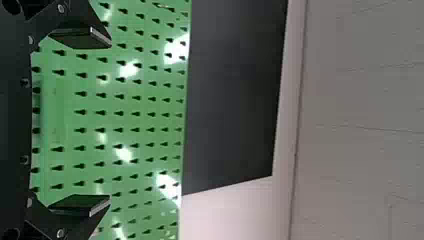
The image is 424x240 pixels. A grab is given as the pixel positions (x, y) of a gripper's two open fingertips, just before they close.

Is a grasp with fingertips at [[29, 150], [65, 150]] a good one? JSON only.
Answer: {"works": false, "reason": "slips"}

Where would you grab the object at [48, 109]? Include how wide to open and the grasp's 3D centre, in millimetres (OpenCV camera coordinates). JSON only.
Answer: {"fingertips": [[33, 103], [67, 123]], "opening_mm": 80, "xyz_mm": [-388, -20, 512]}

